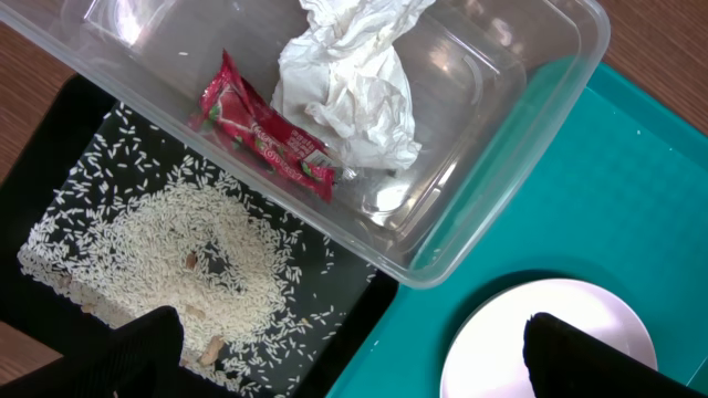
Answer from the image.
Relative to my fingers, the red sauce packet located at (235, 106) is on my left.
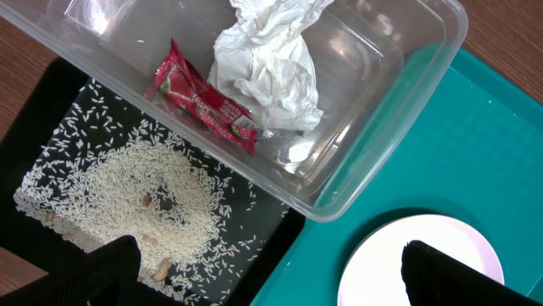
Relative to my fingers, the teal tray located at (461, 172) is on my right.
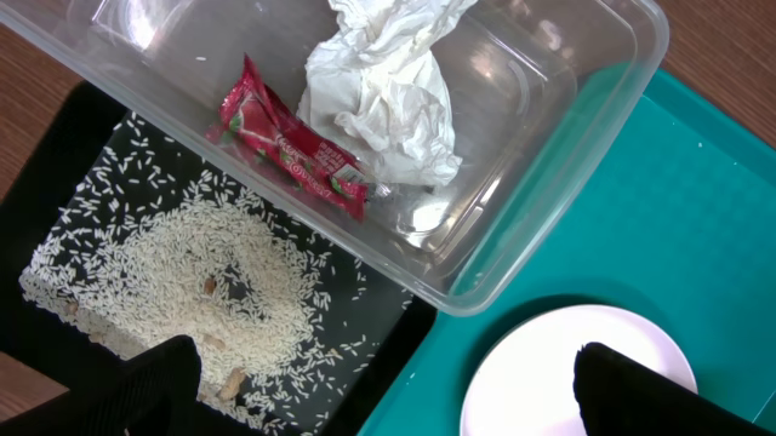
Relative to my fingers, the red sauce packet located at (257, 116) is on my left.
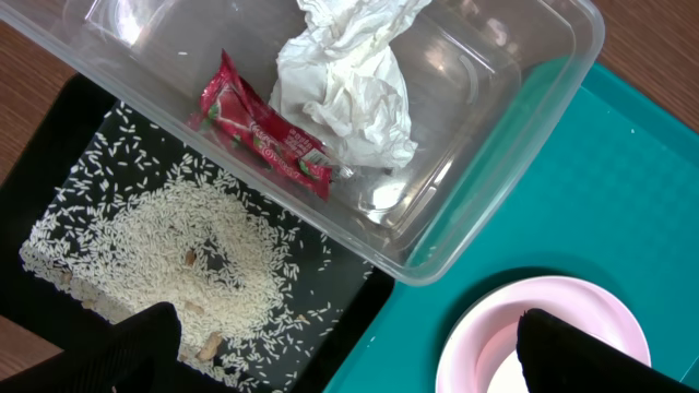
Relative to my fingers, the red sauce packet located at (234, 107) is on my left.
